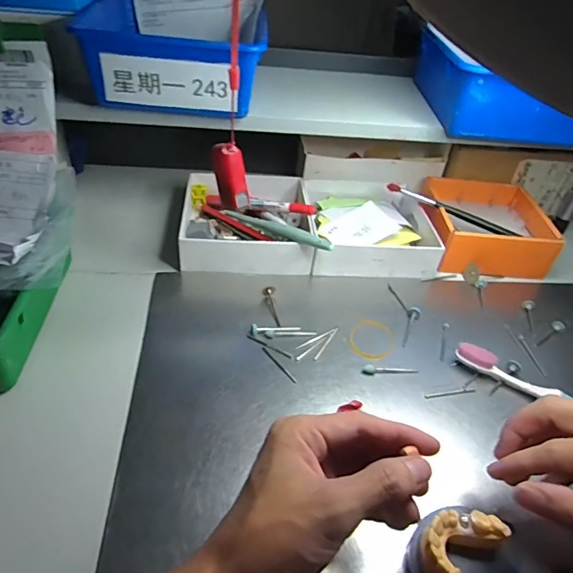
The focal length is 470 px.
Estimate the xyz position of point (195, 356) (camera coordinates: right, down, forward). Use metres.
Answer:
(-0.075, 0.057, 0.382)

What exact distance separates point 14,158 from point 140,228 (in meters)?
0.16

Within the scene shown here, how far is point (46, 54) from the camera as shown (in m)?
0.36

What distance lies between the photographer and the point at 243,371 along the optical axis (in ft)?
1.22

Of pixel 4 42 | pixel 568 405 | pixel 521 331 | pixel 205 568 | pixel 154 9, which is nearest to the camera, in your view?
pixel 205 568

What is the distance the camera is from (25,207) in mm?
378

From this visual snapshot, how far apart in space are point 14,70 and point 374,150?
0.41m

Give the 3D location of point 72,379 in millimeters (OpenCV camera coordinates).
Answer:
(-177, 77, 386)

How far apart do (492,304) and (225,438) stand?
29.4 centimetres

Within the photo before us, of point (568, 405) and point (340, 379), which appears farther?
point (340, 379)

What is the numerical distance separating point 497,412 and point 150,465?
10.34 inches

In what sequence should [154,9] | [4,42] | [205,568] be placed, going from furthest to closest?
[154,9] > [4,42] > [205,568]

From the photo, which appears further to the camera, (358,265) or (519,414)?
(358,265)

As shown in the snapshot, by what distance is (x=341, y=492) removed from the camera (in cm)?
21.3

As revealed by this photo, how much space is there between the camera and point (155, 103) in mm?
397

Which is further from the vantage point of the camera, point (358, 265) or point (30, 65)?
point (358, 265)

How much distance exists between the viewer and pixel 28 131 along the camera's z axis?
37.8 centimetres

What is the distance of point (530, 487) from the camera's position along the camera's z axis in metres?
0.25

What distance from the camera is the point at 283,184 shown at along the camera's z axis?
0.55 meters

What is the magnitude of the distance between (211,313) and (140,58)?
0.736 ft

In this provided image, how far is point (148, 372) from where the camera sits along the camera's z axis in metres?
0.36

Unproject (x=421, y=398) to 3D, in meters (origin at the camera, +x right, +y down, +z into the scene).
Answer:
(0.106, 0.088, 0.373)

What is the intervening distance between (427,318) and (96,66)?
36.1cm
